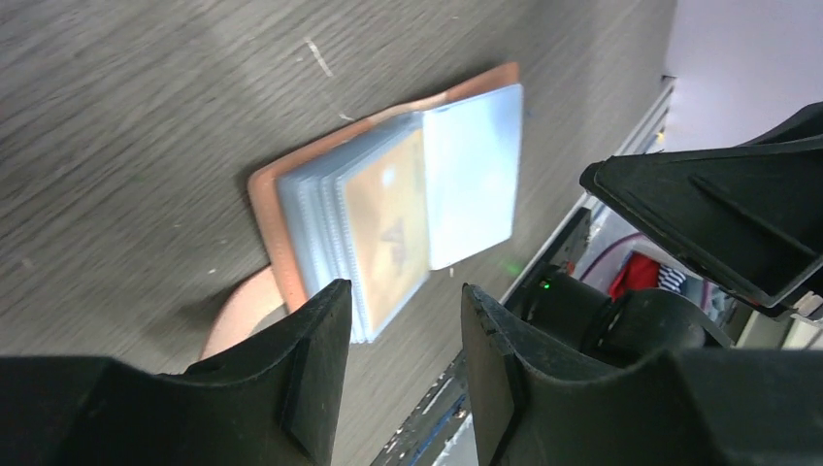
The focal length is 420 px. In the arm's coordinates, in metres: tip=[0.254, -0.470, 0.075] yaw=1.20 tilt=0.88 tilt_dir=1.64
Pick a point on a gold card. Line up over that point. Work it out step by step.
Gold card: pixel (384, 191)
Spot straight below the gripper: (352, 256)
Gap right in the picture ≈ 0.021 m
Gap up in the picture ≈ 0.020 m
Picture right, in the arm's axes = (cos(yaw), sin(yaw)) = (cos(1.20), sin(1.20)) = (0.362, 0.932)
Picture up, in the arm's axes = (-sin(yaw), cos(yaw)) = (-0.932, 0.362)
Move = gap right × picture right + gap up × picture up = 0.021 × (0.362, 0.932) + 0.020 × (-0.932, 0.362) = (-0.011, 0.027) m
New position = tip + move = (0.254, -0.470) + (-0.011, 0.027) = (0.243, -0.443) m
Distance to move = √((-0.011)² + 0.027²) = 0.029 m
Lined up to begin with (within 0.02 m)? 0.029 ≥ 0.02, so no
